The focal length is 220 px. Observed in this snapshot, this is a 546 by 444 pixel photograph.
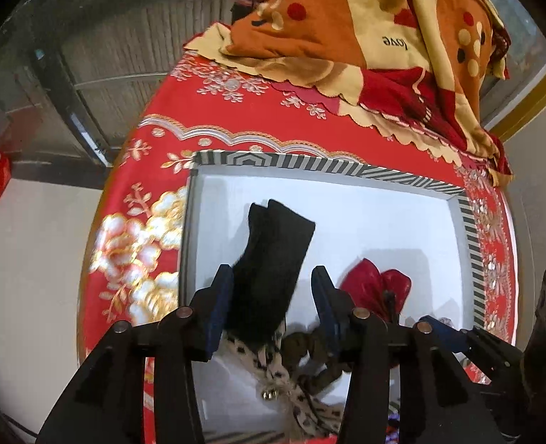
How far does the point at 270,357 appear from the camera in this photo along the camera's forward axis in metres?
0.133

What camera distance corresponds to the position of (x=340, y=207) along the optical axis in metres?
0.202

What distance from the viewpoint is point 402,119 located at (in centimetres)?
27.3

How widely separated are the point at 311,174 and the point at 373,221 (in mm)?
79

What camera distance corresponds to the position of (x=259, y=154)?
166mm

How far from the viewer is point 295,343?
14.2 cm

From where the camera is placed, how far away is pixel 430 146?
0.276 metres

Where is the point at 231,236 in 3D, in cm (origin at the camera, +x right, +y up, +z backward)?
(-3.3, -1.2, -17.6)

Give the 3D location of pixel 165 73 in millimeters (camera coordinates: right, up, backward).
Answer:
(-334, 461, -507)

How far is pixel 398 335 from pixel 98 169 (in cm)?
142.0

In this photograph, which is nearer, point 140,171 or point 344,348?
point 344,348

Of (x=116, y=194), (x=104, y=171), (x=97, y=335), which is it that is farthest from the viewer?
(x=104, y=171)

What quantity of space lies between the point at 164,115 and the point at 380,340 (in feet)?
0.837

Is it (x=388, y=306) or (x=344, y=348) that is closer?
(x=344, y=348)

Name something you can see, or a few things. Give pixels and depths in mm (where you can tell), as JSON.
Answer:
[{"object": "brown scrunchie", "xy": [309, 347], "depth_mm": 140}, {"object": "leopard-print scrunchie", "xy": [274, 372], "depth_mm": 129}, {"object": "striped box", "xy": [466, 214]}, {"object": "red bow clip", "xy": [376, 290], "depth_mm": 167}]

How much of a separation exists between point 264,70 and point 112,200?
24.4cm

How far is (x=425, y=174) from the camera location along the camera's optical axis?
254 millimetres

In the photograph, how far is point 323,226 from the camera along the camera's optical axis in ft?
0.634
